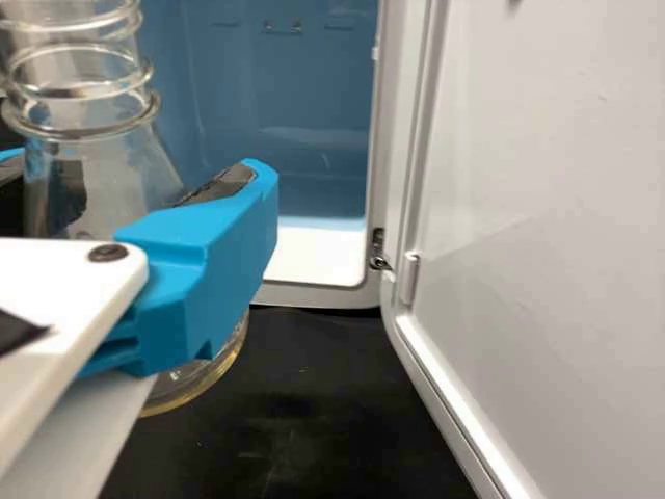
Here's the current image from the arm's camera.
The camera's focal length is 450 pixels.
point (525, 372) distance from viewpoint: 18.5 centimeters
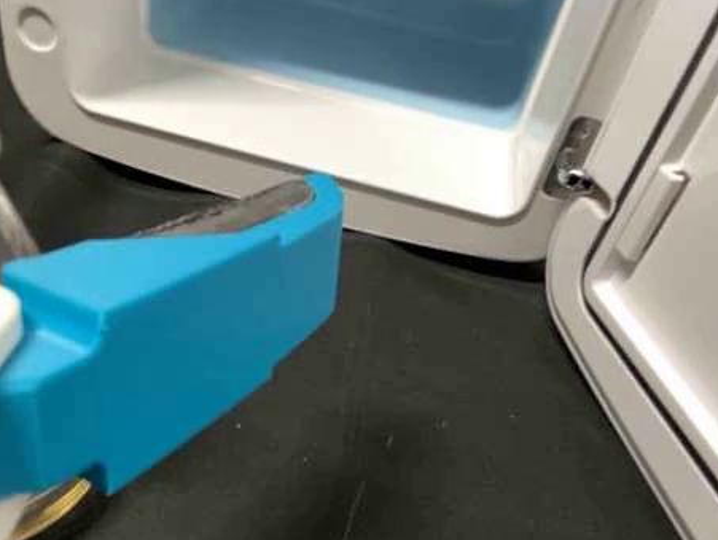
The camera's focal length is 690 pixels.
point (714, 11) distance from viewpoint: 21.9 centimeters
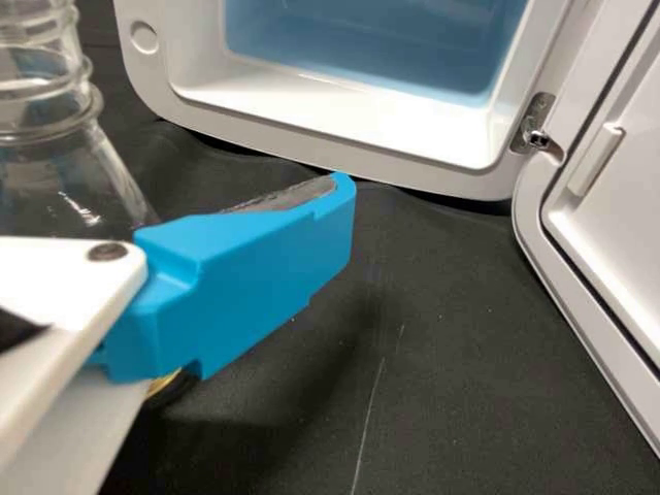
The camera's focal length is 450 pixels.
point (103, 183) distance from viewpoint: 12.8 centimeters
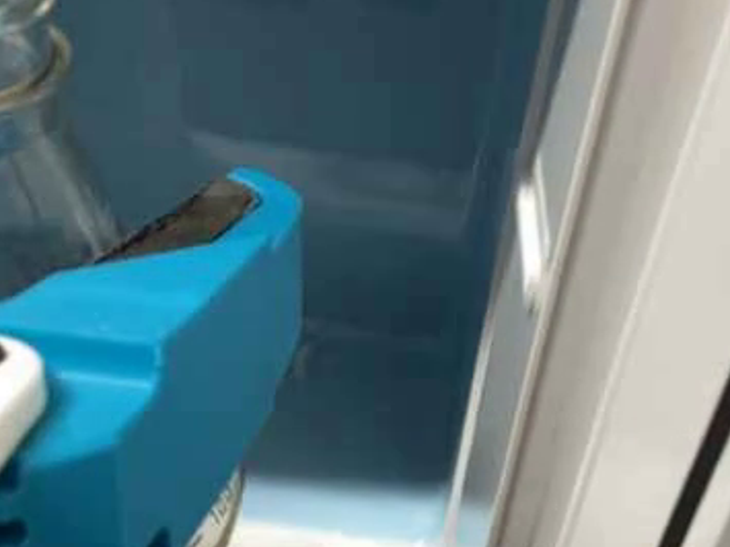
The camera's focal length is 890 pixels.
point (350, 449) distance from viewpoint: 35.1 centimeters
